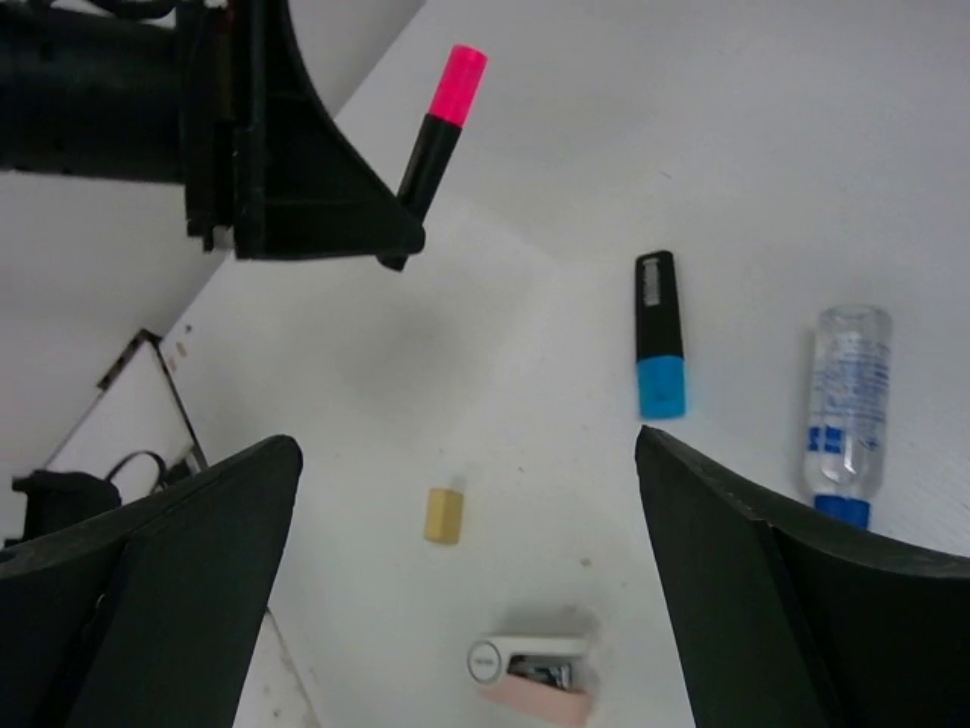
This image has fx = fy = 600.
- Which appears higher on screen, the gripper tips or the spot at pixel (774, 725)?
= the gripper tips
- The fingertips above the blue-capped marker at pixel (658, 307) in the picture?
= no
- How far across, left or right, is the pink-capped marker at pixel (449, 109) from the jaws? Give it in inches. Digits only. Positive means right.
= -0.4
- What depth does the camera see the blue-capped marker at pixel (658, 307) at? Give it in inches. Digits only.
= 13.8
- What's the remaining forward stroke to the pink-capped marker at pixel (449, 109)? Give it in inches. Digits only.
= 6.9
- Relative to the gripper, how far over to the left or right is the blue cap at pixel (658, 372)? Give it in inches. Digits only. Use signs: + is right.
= 4.0
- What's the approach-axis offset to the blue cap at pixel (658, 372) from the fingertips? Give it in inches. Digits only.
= 5.1
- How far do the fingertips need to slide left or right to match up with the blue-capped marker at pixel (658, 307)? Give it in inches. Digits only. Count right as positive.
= 4.2
